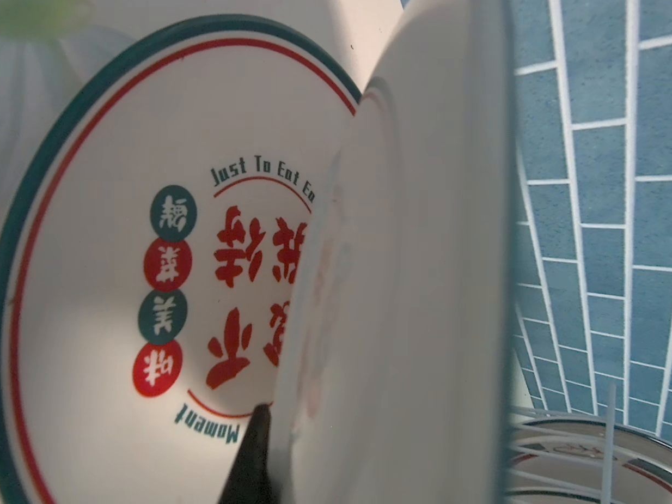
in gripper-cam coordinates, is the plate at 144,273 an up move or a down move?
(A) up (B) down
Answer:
(A) up
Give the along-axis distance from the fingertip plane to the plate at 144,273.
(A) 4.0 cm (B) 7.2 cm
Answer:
(A) 4.0 cm
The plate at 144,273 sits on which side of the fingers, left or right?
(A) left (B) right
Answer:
(A) left
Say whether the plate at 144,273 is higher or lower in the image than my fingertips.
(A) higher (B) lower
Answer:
(A) higher
